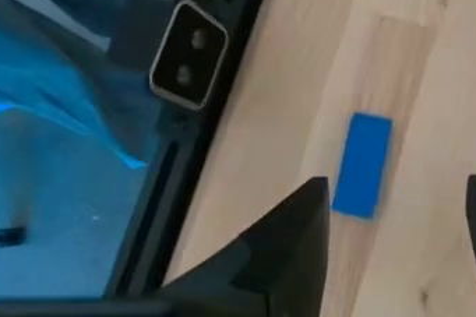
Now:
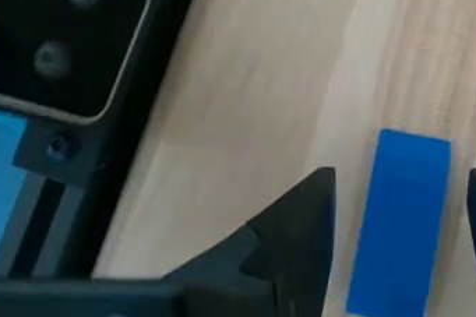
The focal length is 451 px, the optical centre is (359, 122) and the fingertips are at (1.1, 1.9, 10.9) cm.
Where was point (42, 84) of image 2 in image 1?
[180, 87]
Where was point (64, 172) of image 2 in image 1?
[182, 136]
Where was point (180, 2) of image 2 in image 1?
[242, 39]
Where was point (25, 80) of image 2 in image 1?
[173, 85]
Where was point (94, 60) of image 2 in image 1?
[200, 75]
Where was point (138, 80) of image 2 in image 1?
[220, 85]
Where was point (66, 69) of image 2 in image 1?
[189, 80]
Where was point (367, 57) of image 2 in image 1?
[348, 73]
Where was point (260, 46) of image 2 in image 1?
[287, 66]
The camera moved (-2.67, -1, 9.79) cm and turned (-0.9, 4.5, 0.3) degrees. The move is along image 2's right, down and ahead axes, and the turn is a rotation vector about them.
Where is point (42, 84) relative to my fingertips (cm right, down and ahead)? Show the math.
In image 1: (180, 87)
Lens distortion: small
Corrected for the turn = (180, 87) rotated by (0.9, -4.5, -0.3) degrees = (137, 80)
Shift in x = 137 - 42 = 95 px
Pixels from centre = 137 - 359 = -222 px
Depth = (focal length * move right - pixels from centre * move ahead) / shift = (451 * (-2.67) - (-222) * 9.79) / 95 = (-1204.17 - (-2173.38)) / 95 = 969.21 / 95 = 10.2 cm
Right of the camera = (x - centre x) * depth / focal length = (42 - 359) * 10.2 / 451 = -7.2 cm
Down from the camera = (y - centre y) * depth / focal length = (84 - 122) * 10.2 / 451 = -0.9 cm
Offset = (right, down, depth) - fingertips = (-7.2, -0.9, 10.2) - (1.1, 1.9, 10.9) = (-8.3, -2.8, -0.7) cm
Between the fingers? no
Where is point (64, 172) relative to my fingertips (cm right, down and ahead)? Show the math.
In image 1: (182, 136)
Lens distortion: small
Corrected for the turn = (182, 136) rotated by (0.9, -4.5, -0.3) degrees = (140, 130)
Shift in x = 140 - 64 = 76 px
Pixels from centre = 140 - 359 = -219 px
Depth = (focal length * move right - pixels from centre * move ahead) / shift = (451 * (-2.67) - (-219) * 9.79) / 76 = (-1204.17 - (-2144.01)) / 76 = 939.84 / 76 = 12.4 cm
Right of the camera = (x - centre x) * depth / focal length = (64 - 359) * 12.4 / 451 = -8.1 cm
Down from the camera = (y - centre y) * depth / focal length = (172 - 122) * 12.4 / 451 = 1.4 cm
Offset = (right, down, depth) - fingertips = (-8.1, 1.4, 12.4) - (1.1, 1.9, 10.9) = (-9.2, -0.5, 1.5) cm
Between the fingers? no
